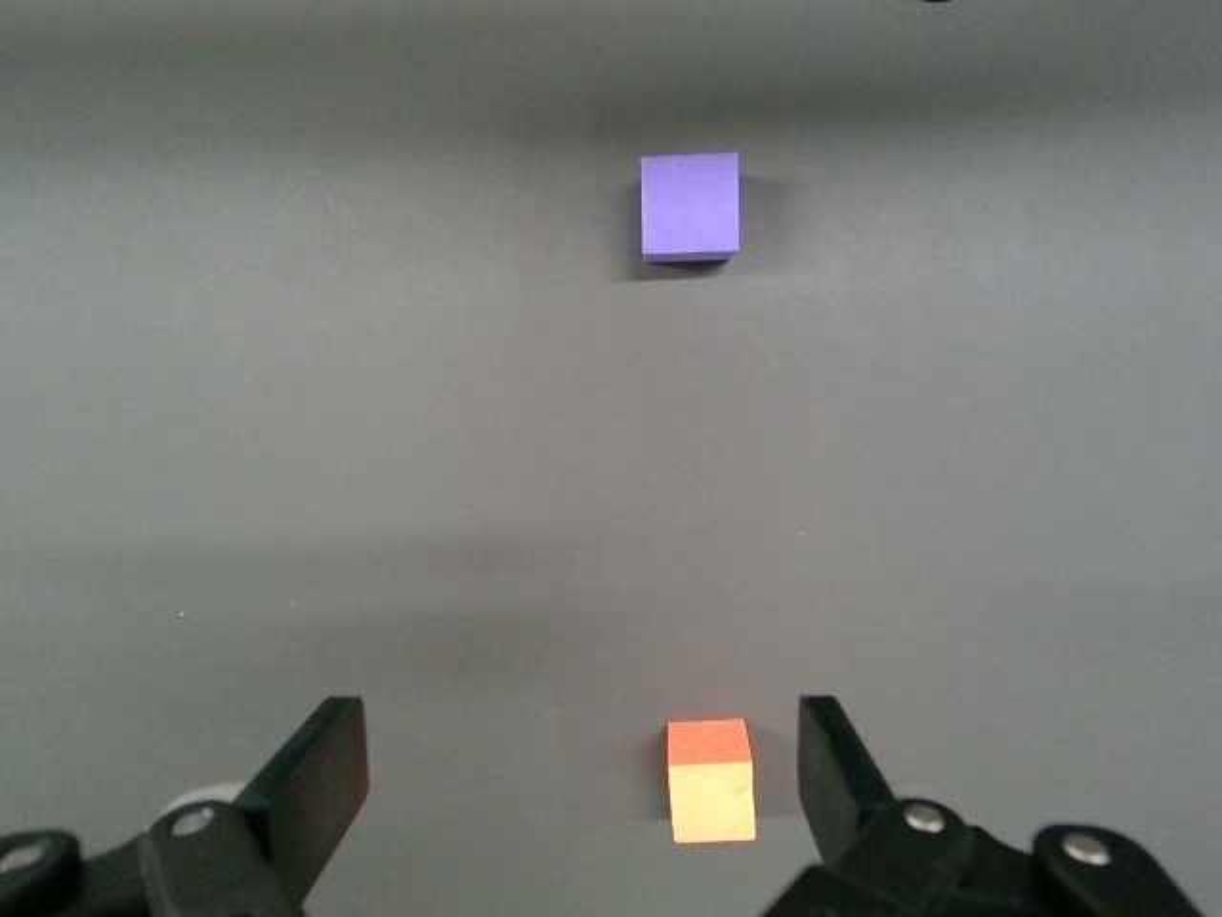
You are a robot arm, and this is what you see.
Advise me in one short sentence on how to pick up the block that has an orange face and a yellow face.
Center the gripper over it and close the fingers gently on two opposite sides.
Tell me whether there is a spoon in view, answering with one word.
No
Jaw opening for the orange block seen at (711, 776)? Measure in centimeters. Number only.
6.3
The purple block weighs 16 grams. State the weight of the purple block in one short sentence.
The purple block weighs 16 grams.
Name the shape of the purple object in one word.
Cube
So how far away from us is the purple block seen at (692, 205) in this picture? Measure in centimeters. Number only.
47.7
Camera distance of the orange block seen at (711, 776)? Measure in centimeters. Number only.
53.7
